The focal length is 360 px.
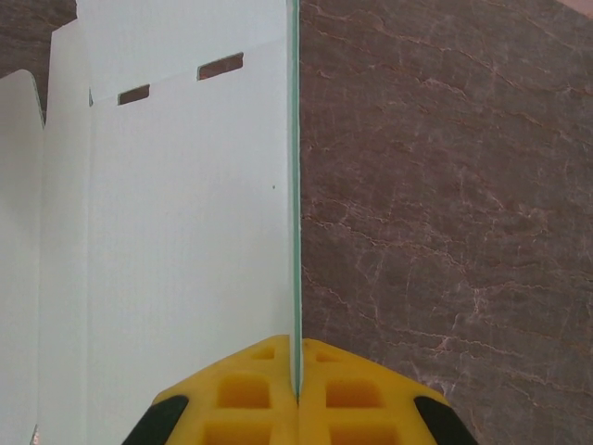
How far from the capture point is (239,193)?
0.394 feet

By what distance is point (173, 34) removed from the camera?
0.433 ft

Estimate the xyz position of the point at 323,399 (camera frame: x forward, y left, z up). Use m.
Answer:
(0.064, -0.004, -0.032)

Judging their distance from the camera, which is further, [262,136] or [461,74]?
[461,74]

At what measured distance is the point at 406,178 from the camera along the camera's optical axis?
0.293 metres

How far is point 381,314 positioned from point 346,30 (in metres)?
0.249

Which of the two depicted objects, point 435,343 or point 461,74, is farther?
point 461,74

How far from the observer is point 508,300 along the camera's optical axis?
0.898ft

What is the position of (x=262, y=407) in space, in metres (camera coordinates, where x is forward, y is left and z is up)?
(0.071, 0.007, -0.037)

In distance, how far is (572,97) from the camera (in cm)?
32.2

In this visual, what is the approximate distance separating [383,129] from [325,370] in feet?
0.856

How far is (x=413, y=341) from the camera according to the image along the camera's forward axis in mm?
262

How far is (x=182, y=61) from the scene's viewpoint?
131 mm

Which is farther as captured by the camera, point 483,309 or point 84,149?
point 483,309

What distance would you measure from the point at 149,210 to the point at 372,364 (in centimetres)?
10.3

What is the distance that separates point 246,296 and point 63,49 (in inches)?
5.72

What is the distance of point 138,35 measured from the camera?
14.1cm

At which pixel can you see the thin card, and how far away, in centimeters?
(185, 232), 13.0 centimeters
